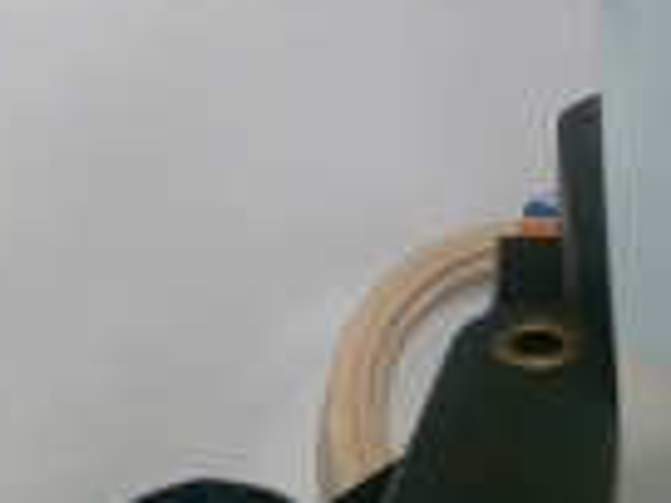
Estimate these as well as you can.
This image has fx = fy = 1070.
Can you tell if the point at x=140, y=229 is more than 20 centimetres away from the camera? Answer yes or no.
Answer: Yes
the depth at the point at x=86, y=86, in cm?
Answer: It's roughly 32.9 centimetres from the lens.
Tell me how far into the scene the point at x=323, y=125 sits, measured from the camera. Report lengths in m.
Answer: The camera is 0.327 metres from the point at x=323, y=125.
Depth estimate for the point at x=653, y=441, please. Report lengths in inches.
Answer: Somewhere near 2.9 inches.
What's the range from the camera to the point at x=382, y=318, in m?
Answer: 0.184 metres, roughly.
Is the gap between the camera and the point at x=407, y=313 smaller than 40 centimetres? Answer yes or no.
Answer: Yes
